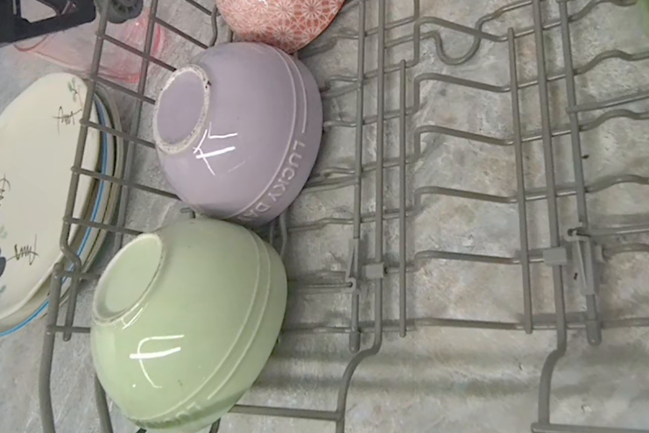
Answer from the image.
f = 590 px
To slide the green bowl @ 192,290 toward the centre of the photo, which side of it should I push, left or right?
Left.
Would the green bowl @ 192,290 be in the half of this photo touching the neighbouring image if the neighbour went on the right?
No.
